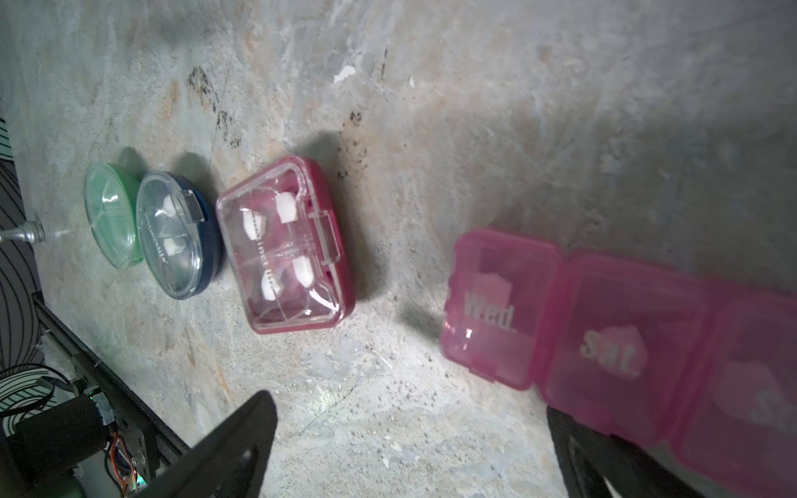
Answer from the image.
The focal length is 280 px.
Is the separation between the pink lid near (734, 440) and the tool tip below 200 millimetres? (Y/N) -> Y
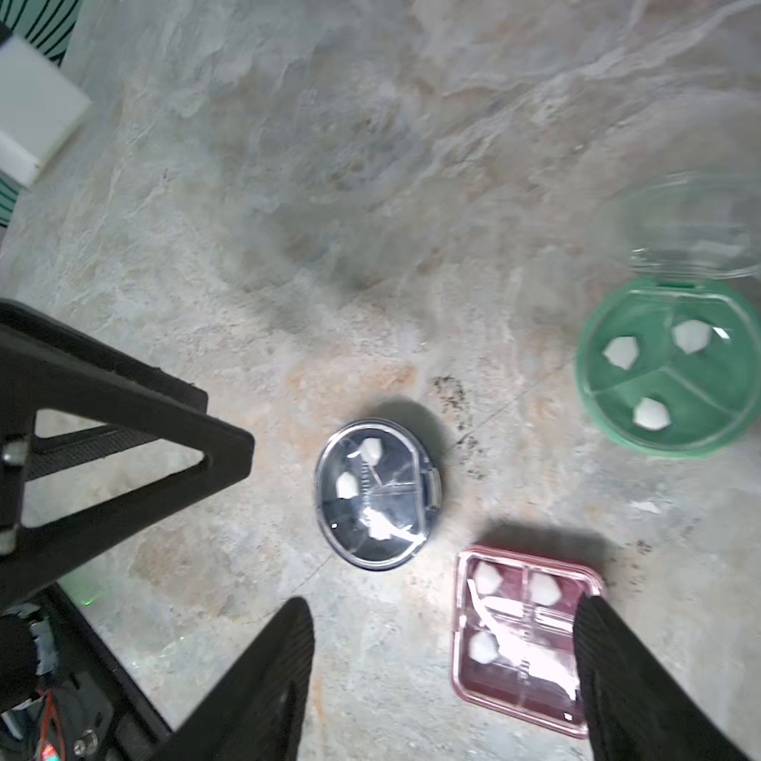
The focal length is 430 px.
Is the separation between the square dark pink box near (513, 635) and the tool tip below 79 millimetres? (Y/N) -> N
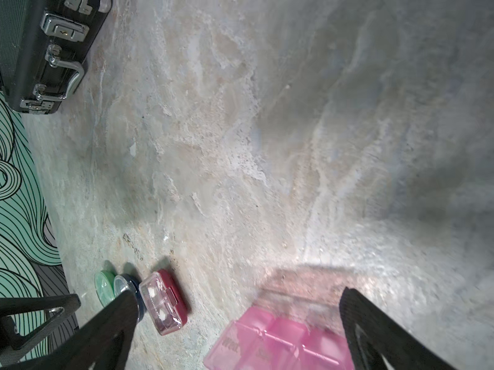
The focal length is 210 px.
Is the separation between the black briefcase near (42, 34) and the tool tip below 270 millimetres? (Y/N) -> N
